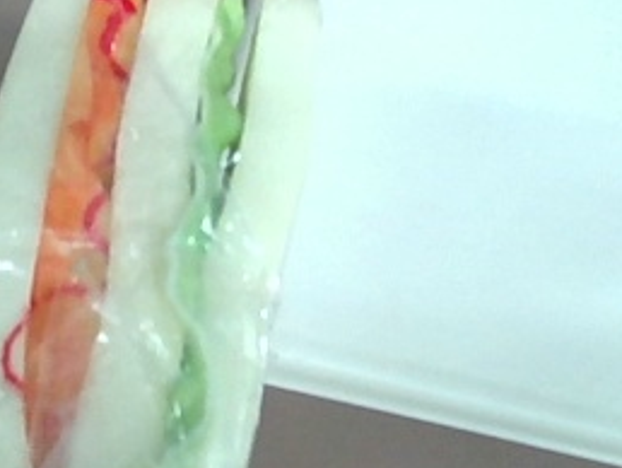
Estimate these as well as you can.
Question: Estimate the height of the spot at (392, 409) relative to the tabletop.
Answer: Its height is 0.0 cm.

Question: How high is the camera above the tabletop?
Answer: The camera is at 35.4 cm.

